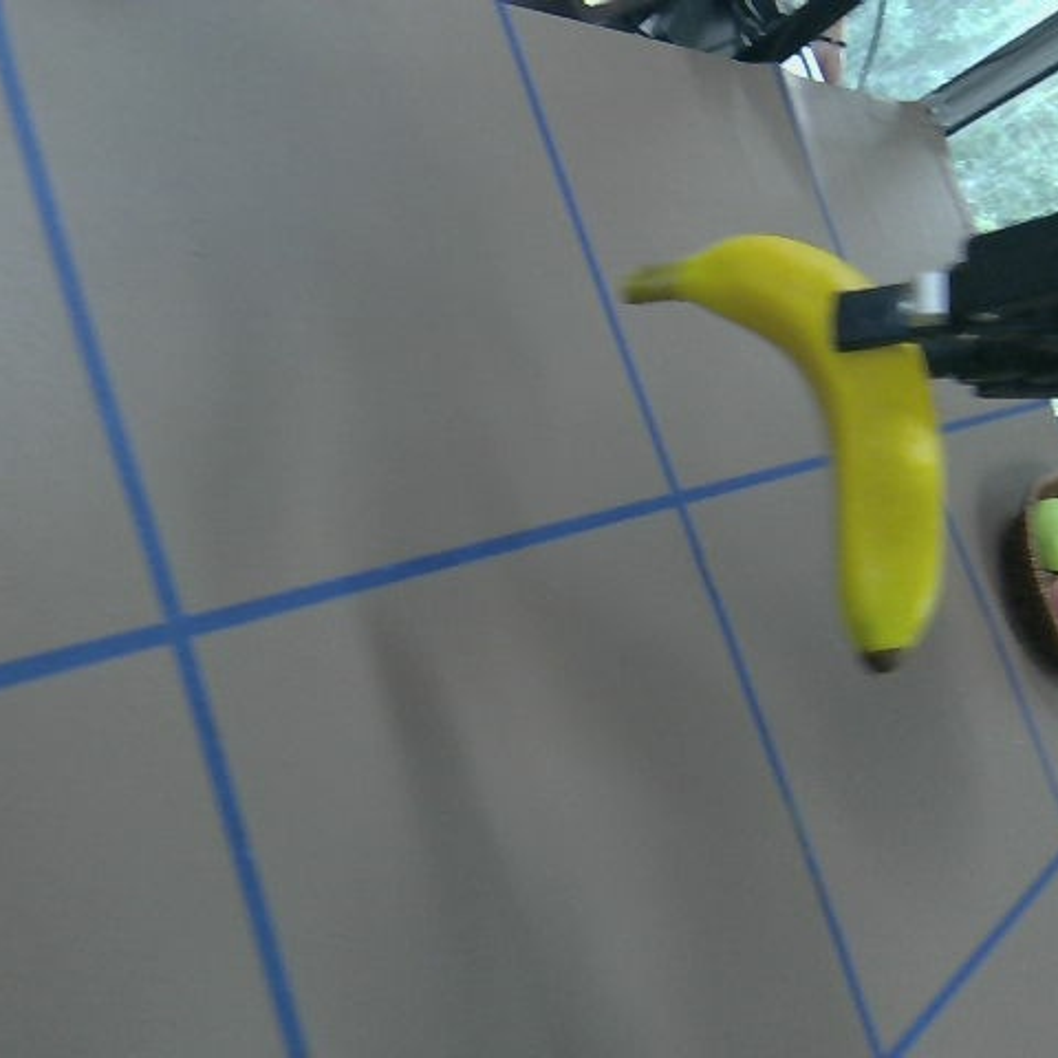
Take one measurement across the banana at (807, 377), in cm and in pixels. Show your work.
Actual span ≈ 16.3 cm
Opposite edges: (719, 245), (940, 577)
Span in the image = √((940 − 719)² + (577 − 245)²) = 399 px
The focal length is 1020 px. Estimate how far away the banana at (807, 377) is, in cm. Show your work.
Distance from the camera = focal length × actual span / span in the image = 1020 × 16.3 / 399 = 41.7 cm
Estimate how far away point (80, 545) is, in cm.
43.8
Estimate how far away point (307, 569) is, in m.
0.505
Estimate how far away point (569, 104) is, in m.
0.772
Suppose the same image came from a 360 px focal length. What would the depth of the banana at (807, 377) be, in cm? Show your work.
Distance from the camera = focal length × actual span / span in the image = 360 × 16.3 / 399 = 14.7 cm
